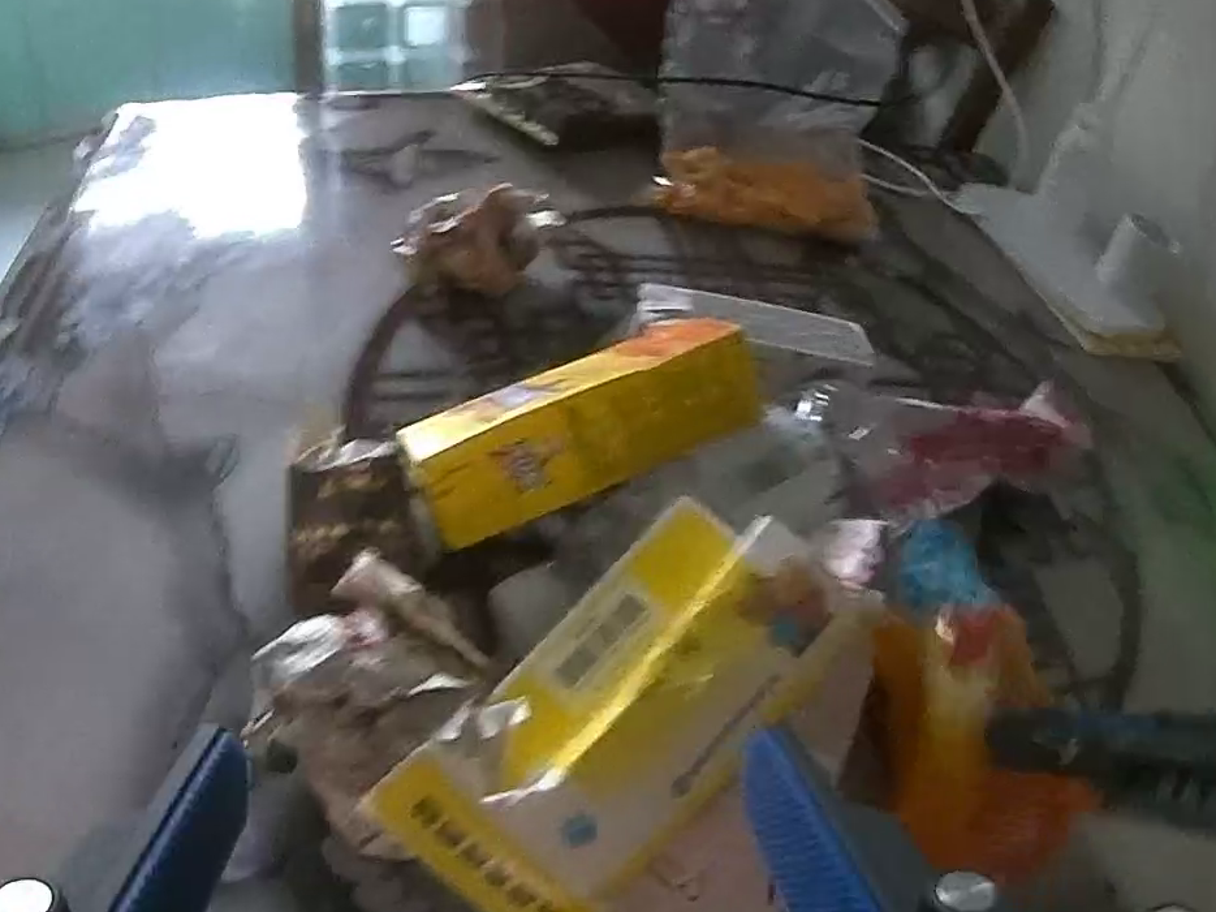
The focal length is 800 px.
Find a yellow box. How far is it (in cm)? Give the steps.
Position in the image: (494, 463)
Endpoints: (560, 367), (610, 487)
Size in pixels = √((610 - 560)² + (487 - 367)²) = 130 px
Physical size ≈ 4.8 cm
Depth = focal length · physical size / size in pixels = 800 · 4.8 / 130 = 29.5 cm
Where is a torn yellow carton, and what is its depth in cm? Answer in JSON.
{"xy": [544, 803], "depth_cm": 20.2}
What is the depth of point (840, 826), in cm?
8.8
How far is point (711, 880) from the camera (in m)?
0.209
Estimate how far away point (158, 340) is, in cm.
39.1
